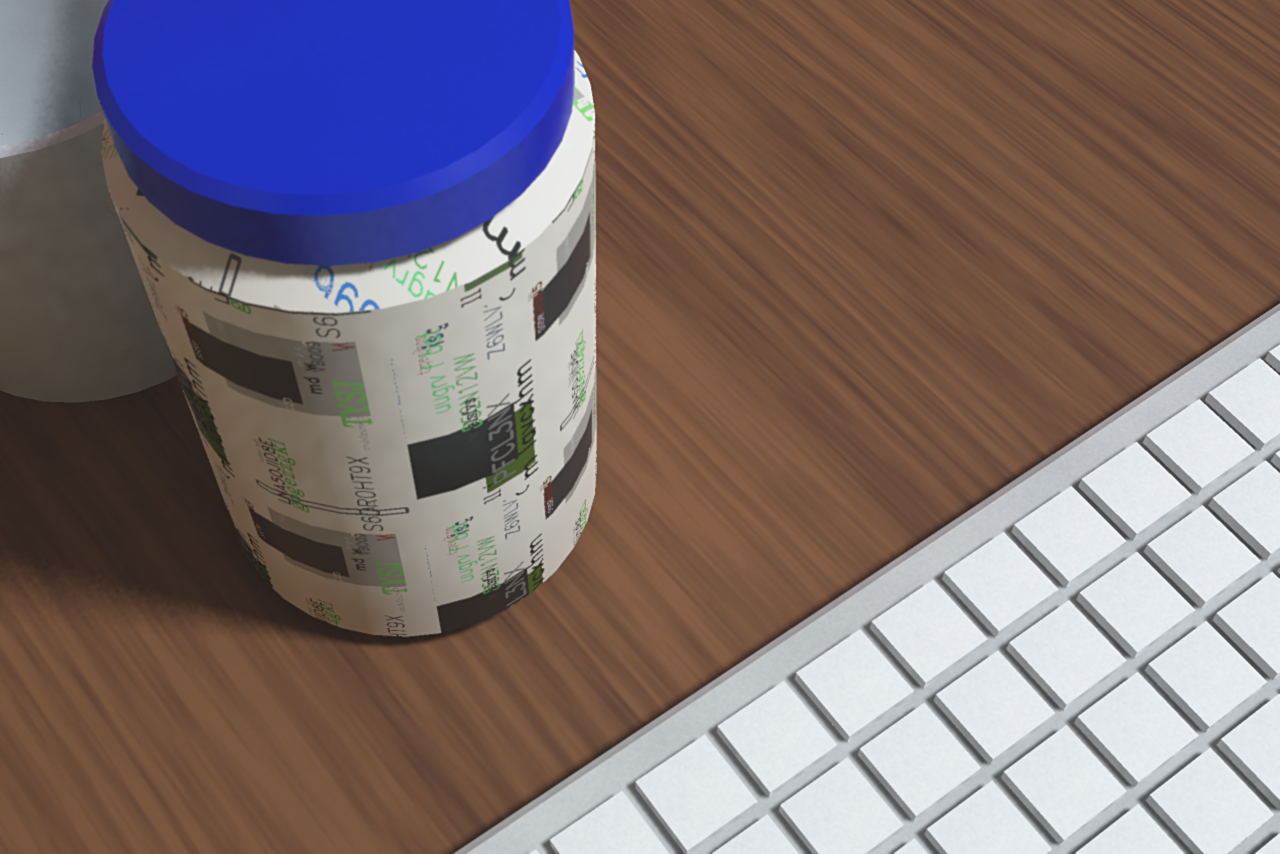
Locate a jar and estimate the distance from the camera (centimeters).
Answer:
(370, 284), 24.1 centimeters

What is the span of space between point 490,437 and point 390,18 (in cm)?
7.3

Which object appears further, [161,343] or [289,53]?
[161,343]

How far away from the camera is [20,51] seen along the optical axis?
377 millimetres

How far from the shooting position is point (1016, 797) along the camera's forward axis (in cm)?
30.6

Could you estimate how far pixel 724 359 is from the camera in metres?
0.38

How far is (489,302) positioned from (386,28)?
0.04m

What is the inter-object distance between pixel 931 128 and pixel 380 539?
197mm

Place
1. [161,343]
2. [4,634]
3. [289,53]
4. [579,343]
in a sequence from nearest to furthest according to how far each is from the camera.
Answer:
[289,53] → [579,343] → [4,634] → [161,343]

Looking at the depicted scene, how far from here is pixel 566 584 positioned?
13.56 inches

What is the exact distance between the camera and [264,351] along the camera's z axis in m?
0.25

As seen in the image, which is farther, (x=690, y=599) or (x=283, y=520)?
(x=690, y=599)

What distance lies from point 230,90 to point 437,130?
0.03 meters

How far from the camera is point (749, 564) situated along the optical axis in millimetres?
348

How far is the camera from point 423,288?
0.797 feet

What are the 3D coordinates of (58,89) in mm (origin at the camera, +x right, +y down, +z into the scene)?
(-138, -80, 390)

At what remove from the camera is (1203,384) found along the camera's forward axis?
1.178 ft

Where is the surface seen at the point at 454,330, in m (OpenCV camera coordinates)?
(-0.029, -0.015, 0.253)
